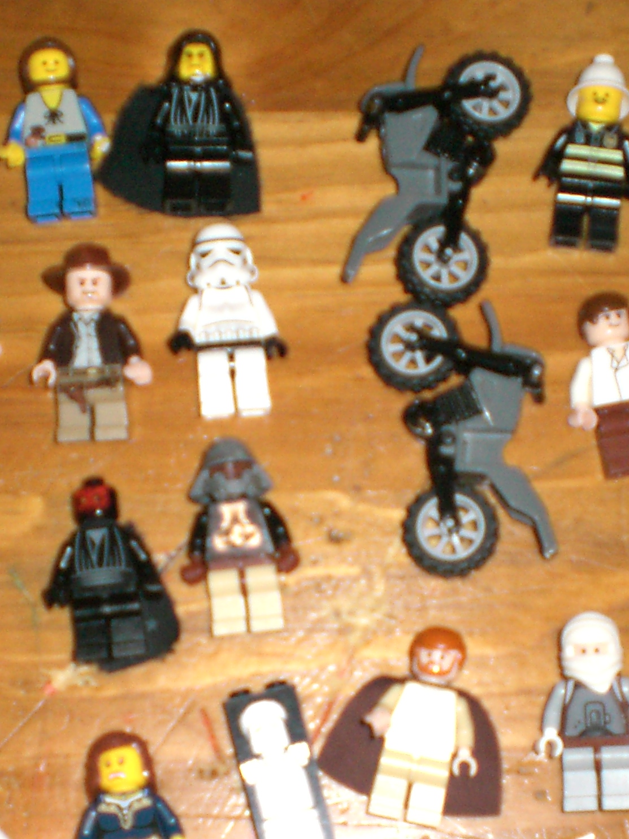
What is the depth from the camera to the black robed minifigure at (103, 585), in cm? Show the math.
Edge pixels: (76, 489), (163, 654)
Real size parallel to the image plane: about 4.1 cm
Size in the image = sqrt((163 - 76)^2 + (654 - 489)^2) = 187 px
Focal length: about 1750 px
Depth = focal length * real size / size in the image = 1750 * 4.1 / 187 = 38.4 cm
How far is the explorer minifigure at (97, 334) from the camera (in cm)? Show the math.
Edge pixels: (92, 243), (90, 440)
Real size parallel to the image plane: about 4.5 cm
Size in the image = sqrt((92 - 90)^2 + (440 - 243)^2) = 197 px
Depth = focal length * real size / size in the image = 1750 * 4.5 / 197 = 40.0 cm
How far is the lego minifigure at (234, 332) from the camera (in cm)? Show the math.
Edge pixels: (201, 229), (267, 413)
Real size parallel to the image plane: about 4.4 cm
Size in the image = sqrt((267 - 201)^2 + (413 - 229)^2) = 195 px
Depth = focal length * real size / size in the image = 1750 * 4.4 / 195 = 39.5 cm
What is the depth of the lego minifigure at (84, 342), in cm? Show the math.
Edge pixels: (75, 244), (122, 439)
Real size parallel to the image plane: about 4.6 cm
Size in the image = sqrt((122 - 75)^2 + (439 - 244)^2) = 201 px
Depth = focal length * real size / size in the image = 1750 * 4.6 / 201 = 40.0 cm
